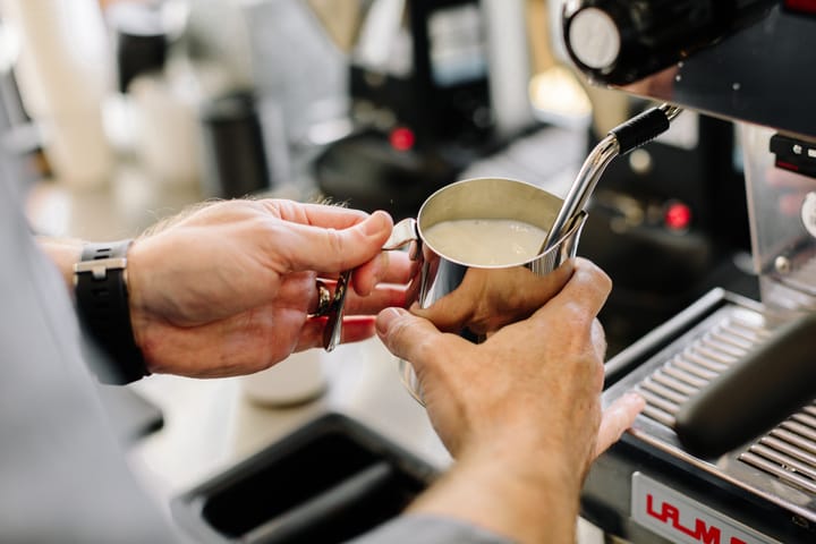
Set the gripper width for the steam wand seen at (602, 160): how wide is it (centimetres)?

1.0cm, roughly.

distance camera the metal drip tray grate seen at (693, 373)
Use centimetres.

It's roughly 78.5cm from the lens.

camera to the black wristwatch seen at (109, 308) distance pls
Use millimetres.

I'd estimate 779mm.

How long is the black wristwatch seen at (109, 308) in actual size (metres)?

About 0.080m.

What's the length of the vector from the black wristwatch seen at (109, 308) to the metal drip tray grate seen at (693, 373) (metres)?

My estimate is 0.331m.

